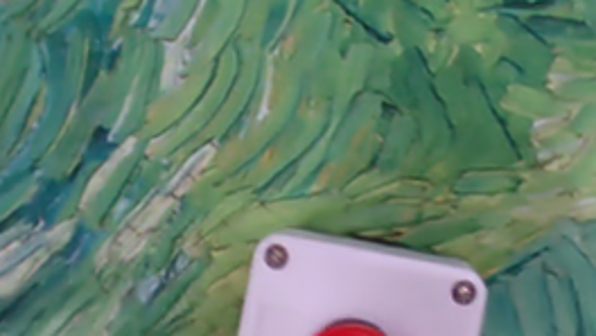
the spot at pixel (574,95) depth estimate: 0.370 meters
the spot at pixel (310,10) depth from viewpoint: 0.380 meters
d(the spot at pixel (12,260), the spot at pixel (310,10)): 0.146 meters
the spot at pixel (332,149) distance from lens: 0.379 meters
